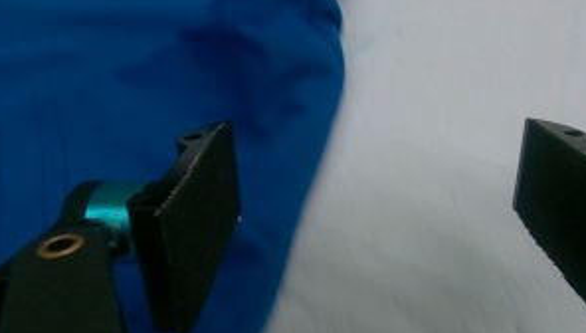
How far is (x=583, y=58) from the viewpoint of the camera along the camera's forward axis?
149 millimetres

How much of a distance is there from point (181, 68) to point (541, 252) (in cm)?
13.7

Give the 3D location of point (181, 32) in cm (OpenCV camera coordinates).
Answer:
(-4.4, -5.3, 17.2)

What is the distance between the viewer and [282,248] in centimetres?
12.6

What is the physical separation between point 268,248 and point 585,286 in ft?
0.26

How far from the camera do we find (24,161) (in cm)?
14.9

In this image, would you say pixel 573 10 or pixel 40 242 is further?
pixel 573 10

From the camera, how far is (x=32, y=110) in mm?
162

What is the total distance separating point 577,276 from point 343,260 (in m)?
0.06

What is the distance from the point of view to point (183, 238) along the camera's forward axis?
0.240 ft

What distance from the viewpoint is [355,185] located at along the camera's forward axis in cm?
13.4

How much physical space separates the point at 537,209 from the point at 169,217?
73 mm

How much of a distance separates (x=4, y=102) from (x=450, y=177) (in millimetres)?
161

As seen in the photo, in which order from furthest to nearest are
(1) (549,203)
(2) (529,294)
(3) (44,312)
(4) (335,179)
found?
(4) (335,179) > (2) (529,294) > (1) (549,203) > (3) (44,312)

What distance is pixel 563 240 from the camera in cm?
7.9

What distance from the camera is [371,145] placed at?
14.1 centimetres

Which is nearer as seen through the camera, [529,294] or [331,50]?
[529,294]

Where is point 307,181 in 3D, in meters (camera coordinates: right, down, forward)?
(0.005, 0.005, 0.136)

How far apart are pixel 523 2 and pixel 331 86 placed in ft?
0.30

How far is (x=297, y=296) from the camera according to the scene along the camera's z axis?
11.8 centimetres

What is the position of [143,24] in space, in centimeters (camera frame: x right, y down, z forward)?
(-5.9, -5.7, 17.6)

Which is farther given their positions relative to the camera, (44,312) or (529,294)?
(529,294)

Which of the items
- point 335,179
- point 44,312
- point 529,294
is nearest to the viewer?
point 44,312
